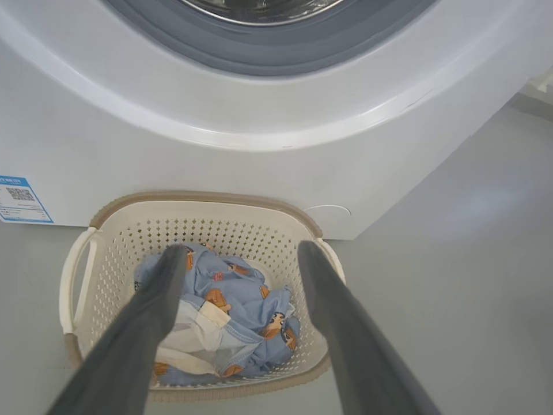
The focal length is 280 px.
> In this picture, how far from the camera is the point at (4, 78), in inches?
Approximately 7.7 inches.
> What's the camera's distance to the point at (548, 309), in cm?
67.3 centimeters, roughly.
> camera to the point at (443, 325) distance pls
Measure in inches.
Approximately 21.4 inches.
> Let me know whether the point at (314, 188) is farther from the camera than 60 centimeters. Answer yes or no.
No
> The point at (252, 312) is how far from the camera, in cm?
About 34.4 centimeters from the camera.
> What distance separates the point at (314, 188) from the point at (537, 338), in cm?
Roughly 59.8 centimeters.
